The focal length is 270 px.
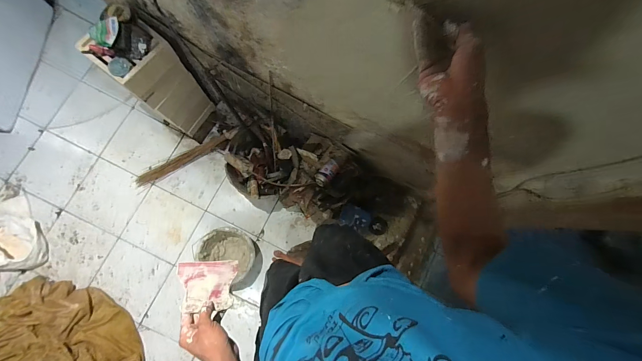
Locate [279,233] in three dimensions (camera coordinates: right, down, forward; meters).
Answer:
(-0.214, 0.274, 1.425)

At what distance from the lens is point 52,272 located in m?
1.29

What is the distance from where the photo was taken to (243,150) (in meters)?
1.36

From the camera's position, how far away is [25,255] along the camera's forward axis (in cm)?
121.2

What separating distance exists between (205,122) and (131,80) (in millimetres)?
521

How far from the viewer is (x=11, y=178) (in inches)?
52.55

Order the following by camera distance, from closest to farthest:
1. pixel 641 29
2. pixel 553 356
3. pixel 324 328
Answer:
pixel 553 356
pixel 324 328
pixel 641 29

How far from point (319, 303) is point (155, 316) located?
49.31 inches

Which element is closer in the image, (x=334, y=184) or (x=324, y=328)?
(x=324, y=328)

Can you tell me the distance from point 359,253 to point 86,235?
1.43 meters

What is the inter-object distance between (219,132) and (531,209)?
133.8cm

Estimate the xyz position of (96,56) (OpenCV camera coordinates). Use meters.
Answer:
(-0.709, -0.392, 0.869)

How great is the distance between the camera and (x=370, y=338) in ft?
1.06

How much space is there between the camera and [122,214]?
1.36 metres

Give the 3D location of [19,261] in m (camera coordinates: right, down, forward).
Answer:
(-1.318, 0.356, 1.200)

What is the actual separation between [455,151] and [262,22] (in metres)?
0.56

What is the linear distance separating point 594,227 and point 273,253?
119.3cm

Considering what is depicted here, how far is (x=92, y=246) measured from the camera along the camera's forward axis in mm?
1334

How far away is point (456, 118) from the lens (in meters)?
0.37

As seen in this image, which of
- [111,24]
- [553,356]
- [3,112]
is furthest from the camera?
[3,112]

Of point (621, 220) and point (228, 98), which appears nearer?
point (621, 220)

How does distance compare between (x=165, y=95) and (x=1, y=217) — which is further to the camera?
(x=1, y=217)

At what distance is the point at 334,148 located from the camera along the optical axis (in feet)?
3.93
